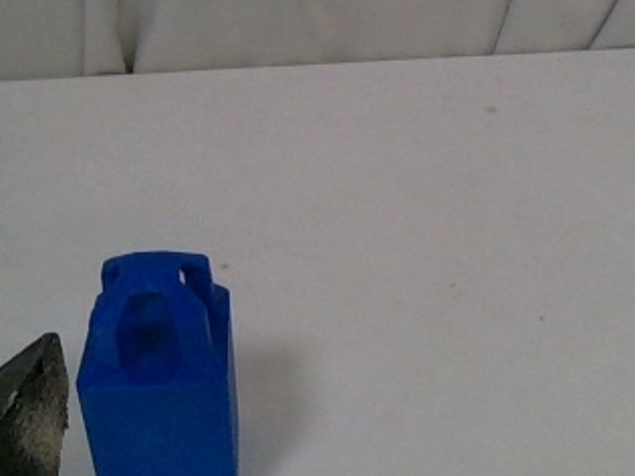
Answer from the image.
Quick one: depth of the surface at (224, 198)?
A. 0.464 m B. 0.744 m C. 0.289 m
A
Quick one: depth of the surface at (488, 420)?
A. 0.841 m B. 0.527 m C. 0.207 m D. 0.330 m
D
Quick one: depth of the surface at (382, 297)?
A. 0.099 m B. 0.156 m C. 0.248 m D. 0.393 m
D
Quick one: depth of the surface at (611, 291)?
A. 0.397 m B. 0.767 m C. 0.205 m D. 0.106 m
A
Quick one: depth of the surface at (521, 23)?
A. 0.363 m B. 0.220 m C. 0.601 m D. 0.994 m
C
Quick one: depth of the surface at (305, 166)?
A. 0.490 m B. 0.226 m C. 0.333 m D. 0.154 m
A
